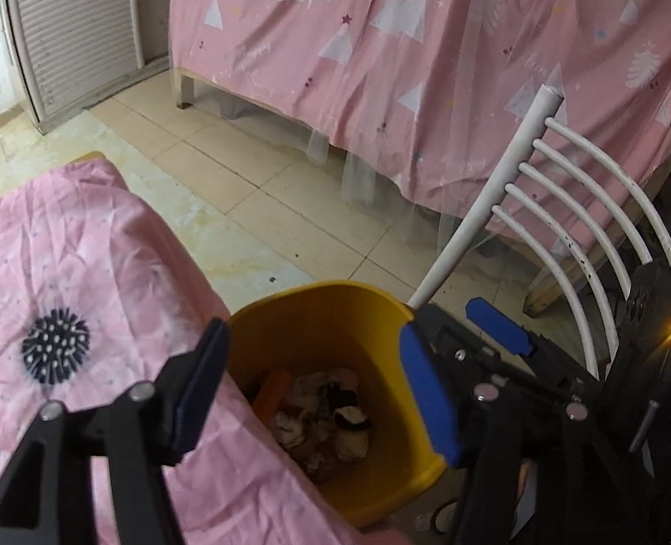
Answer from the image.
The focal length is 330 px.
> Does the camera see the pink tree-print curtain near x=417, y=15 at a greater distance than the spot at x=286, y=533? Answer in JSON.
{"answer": true}
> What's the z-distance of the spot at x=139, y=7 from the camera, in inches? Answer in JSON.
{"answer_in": 48.8}
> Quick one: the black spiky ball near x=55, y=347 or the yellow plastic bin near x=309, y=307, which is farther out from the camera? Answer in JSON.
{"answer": "yellow plastic bin"}
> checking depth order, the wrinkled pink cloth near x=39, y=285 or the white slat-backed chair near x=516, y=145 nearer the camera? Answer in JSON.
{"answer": "wrinkled pink cloth"}
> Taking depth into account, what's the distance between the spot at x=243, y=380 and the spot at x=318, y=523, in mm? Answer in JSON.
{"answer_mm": 310}
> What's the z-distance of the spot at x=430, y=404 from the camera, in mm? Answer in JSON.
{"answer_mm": 87}
